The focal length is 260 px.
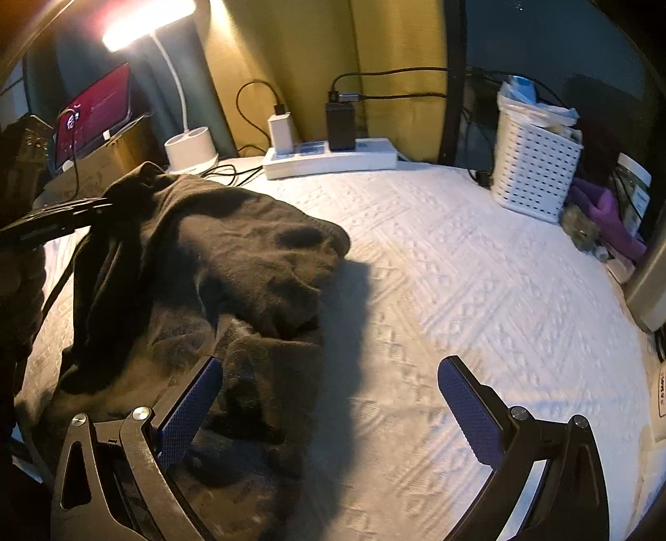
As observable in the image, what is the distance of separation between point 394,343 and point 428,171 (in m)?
0.27

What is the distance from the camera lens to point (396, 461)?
117 millimetres

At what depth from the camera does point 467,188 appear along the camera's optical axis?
0.937 feet

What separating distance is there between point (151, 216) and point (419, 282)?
222mm

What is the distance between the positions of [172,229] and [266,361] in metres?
0.12

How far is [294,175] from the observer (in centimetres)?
33.2

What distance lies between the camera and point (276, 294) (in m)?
0.14

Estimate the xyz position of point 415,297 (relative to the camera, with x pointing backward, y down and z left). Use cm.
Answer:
(-18.8, 0.9, -6.4)

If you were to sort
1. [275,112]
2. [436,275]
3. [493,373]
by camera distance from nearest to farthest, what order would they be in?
1. [493,373]
2. [436,275]
3. [275,112]

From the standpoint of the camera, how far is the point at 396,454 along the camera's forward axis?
0.393 ft

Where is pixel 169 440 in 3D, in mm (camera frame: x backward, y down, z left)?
(-59, 49, 51)

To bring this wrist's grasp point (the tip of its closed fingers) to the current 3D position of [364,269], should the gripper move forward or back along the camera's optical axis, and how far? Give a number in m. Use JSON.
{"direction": "forward", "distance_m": 0.082}

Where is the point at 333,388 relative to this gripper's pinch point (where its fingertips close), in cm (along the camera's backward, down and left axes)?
(-2.1, 2.7, -0.1)

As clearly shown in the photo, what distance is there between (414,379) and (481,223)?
0.19 meters

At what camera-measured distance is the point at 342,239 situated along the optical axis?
0.19 metres

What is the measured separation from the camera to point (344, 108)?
10.65 inches

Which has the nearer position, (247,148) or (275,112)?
(275,112)

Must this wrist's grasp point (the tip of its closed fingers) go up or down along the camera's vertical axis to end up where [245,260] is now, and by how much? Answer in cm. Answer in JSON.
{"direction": "up", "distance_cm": 5.1}

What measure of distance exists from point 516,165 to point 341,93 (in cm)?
25.0

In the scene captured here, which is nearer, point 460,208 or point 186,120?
point 460,208

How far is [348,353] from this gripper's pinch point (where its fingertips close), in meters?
0.04

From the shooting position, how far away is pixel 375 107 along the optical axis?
30.5 centimetres

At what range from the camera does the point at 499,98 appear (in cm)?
18.4

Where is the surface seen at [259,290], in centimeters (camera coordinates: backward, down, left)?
(-13.2, 0.2, 3.7)

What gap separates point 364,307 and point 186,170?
1.365ft

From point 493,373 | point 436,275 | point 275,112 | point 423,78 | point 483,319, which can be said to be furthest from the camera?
point 275,112

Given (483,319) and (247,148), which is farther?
(247,148)
